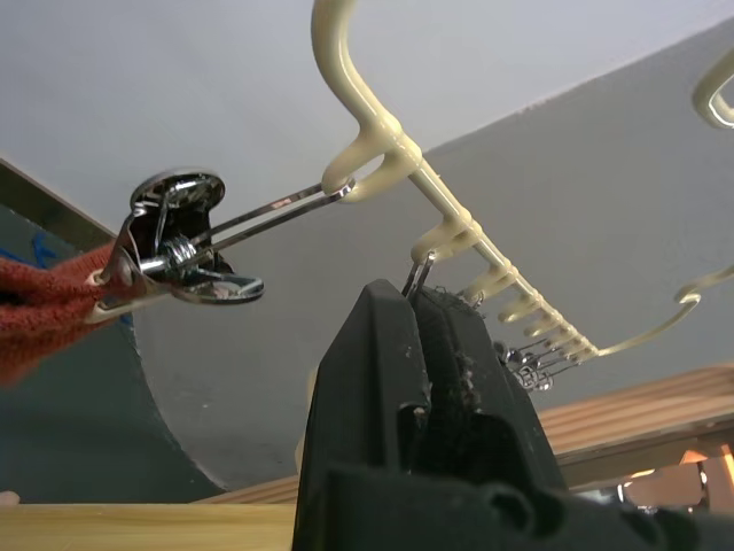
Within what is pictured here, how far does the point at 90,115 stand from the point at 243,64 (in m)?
0.298

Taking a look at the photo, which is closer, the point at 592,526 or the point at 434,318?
the point at 592,526

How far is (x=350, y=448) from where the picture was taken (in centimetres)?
6.2

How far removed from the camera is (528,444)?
0.208 ft

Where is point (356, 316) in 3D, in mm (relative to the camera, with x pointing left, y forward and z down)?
(2, 82, 7)

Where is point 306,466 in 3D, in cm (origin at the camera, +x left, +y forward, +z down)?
(0.9, 6.6, 2.8)

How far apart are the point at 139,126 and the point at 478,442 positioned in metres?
0.924

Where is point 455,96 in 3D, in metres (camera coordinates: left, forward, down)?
(-0.160, 0.830, -0.329)

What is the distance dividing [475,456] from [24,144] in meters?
1.026

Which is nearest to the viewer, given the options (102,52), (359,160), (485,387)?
(485,387)

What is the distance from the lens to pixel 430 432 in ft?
0.224

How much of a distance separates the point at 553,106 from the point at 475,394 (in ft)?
2.942

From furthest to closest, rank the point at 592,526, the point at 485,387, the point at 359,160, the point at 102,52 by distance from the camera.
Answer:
the point at 102,52, the point at 359,160, the point at 485,387, the point at 592,526

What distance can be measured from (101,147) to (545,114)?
836mm

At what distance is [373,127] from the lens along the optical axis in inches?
4.27

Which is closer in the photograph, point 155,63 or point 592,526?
point 592,526

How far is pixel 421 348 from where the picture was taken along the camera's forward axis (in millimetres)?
74

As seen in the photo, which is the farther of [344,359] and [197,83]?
[197,83]

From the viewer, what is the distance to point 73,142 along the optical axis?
0.834m

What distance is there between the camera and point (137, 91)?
76.4 cm

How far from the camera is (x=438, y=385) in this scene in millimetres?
71

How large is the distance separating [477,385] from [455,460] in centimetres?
1.1

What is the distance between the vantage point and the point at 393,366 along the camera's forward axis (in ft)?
0.221
